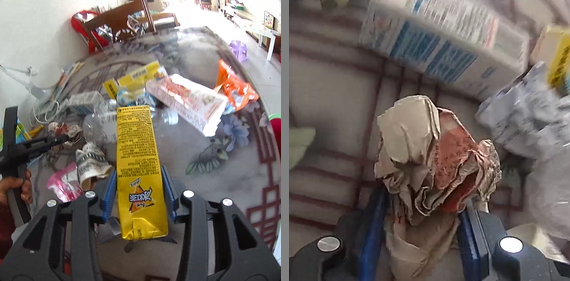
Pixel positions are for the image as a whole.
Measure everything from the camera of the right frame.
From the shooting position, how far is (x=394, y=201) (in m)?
0.104

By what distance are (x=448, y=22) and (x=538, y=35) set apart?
0.541ft

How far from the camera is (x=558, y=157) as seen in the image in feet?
0.524

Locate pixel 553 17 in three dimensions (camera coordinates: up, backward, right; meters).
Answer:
(0.152, -0.311, 0.159)

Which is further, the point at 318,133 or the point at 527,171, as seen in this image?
the point at 527,171

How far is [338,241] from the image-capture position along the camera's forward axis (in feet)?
0.257

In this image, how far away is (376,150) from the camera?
182 mm

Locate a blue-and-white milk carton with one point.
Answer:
(443, 37)

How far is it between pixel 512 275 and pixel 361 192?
0.120 metres

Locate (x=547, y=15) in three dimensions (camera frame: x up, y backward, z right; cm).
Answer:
(15.2, -30.7, 14.9)

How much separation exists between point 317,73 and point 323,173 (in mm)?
70

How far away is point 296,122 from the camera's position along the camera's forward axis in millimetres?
169

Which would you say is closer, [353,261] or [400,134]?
[353,261]

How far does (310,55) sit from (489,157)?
14.9 centimetres

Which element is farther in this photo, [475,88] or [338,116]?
[475,88]

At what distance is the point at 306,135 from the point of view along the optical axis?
0.169 metres

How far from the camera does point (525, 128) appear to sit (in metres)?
0.194

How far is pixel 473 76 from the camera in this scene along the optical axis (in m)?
0.197

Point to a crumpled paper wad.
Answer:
(434,162)
